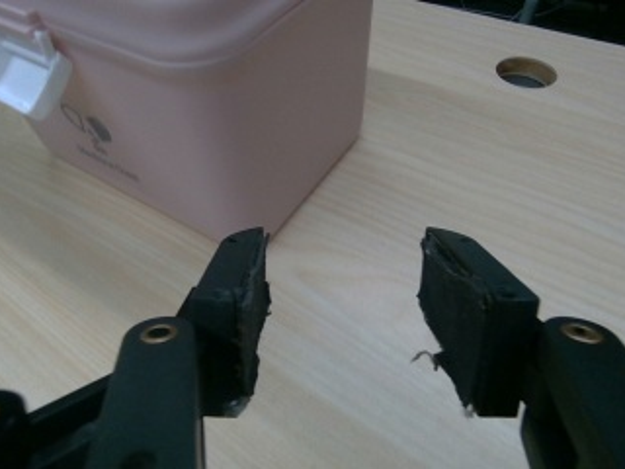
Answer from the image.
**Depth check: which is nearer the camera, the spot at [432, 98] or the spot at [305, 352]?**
the spot at [305, 352]

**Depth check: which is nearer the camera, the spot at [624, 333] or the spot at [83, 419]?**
the spot at [83, 419]

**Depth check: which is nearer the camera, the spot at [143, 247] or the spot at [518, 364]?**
the spot at [518, 364]

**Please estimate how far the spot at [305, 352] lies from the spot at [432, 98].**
0.238 m

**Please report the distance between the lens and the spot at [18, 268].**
0.256 m

